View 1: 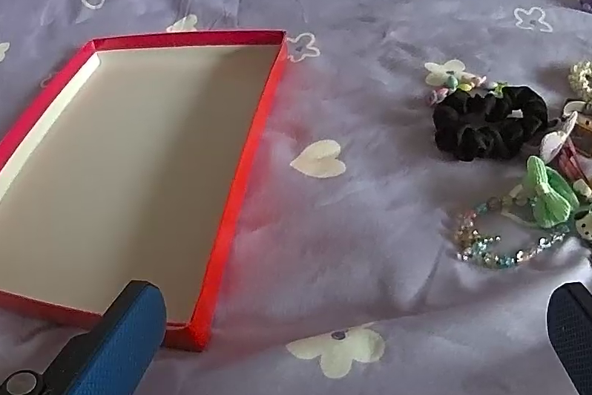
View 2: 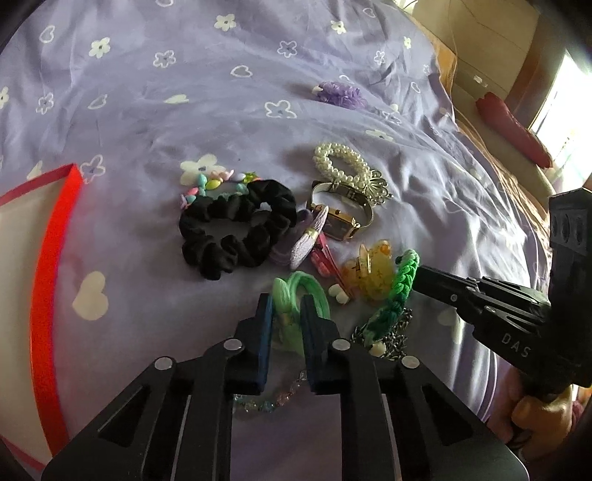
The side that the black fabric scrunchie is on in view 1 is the right.
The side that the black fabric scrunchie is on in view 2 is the left.
